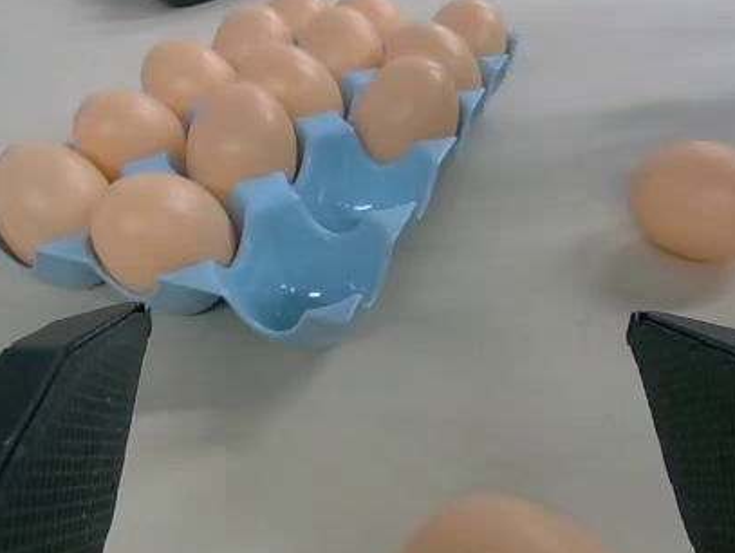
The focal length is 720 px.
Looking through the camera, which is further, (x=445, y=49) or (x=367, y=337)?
(x=445, y=49)

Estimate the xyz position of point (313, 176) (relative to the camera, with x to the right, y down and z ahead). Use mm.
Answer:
(-17, -33, 232)

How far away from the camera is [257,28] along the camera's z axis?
30.8cm

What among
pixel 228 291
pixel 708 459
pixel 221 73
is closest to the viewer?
pixel 708 459

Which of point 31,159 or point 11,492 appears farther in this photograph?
point 31,159

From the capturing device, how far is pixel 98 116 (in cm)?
23.2

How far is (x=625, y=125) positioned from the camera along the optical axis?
1.018 feet

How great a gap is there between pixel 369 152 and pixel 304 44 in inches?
3.08

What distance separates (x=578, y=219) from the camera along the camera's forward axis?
254 millimetres

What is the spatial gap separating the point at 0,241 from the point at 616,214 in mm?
206

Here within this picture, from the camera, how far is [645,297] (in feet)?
0.722

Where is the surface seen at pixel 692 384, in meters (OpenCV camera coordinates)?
(0.040, 0.013, 0.088)

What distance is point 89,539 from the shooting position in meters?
0.078

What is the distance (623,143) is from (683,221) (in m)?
0.090

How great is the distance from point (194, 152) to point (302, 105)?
48mm

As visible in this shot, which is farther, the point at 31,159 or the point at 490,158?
the point at 490,158

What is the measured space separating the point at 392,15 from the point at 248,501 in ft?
0.803

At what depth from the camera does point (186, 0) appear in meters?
0.470

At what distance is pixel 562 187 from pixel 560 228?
2.9 cm

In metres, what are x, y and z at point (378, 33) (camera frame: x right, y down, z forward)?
(0.005, -0.108, 0.317)

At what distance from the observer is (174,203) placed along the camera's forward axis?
0.194 m

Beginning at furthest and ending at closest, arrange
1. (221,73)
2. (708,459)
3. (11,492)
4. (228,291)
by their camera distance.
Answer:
(221,73)
(228,291)
(708,459)
(11,492)

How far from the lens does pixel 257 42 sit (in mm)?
303
